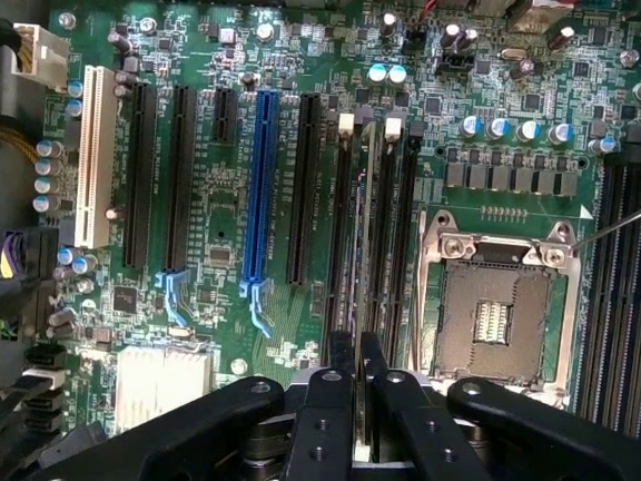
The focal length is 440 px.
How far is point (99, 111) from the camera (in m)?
0.202
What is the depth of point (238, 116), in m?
0.213
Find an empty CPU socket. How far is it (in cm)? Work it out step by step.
Position in the image: (499, 304)
Endpoints: (442, 314), (543, 326)
Size in pixels = sqrt((543 - 442)^2 + (326 - 314)^2) = 102 px
Actual size: about 4.8 cm
Depth = focal length * actual size / size in pixels = 440 * 4.8 / 102 = 20.7 cm
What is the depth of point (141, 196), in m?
0.213
